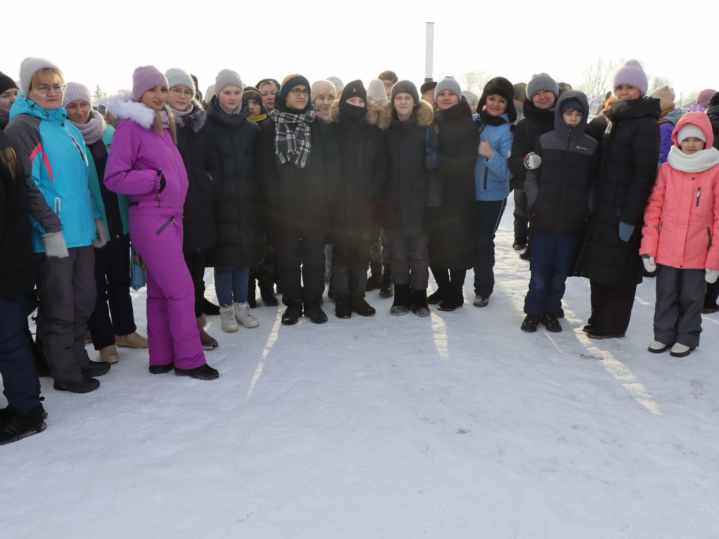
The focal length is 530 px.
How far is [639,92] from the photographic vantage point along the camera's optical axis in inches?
160

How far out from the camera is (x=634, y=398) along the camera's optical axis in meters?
3.35

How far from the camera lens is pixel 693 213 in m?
3.85

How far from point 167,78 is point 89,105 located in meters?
0.60

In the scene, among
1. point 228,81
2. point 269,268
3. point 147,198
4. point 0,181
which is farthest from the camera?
point 269,268

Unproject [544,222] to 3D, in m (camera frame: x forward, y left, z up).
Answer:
(4.34, -1.53, 0.38)

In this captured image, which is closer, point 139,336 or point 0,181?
point 0,181

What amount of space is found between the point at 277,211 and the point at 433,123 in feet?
5.24

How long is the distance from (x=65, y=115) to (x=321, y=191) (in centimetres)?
198

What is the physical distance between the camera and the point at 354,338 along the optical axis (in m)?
4.40

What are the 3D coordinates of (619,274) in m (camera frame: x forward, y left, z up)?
(4.19, -2.07, -0.04)

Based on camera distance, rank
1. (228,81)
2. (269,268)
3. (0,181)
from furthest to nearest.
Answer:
(269,268) → (228,81) → (0,181)

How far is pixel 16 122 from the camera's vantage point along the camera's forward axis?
3.06 meters

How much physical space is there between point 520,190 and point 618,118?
3.01 meters

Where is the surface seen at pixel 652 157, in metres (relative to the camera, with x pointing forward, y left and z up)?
(3.94, -2.20, 0.84)

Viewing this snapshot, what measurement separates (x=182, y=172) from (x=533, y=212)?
281 cm

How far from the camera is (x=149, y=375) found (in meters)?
3.74

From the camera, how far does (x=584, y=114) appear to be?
4.13 m

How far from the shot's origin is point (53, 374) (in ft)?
11.3

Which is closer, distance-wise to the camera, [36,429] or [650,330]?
[36,429]

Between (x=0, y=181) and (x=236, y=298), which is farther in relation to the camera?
(x=236, y=298)

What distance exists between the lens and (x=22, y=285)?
2.89m

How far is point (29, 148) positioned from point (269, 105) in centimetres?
331
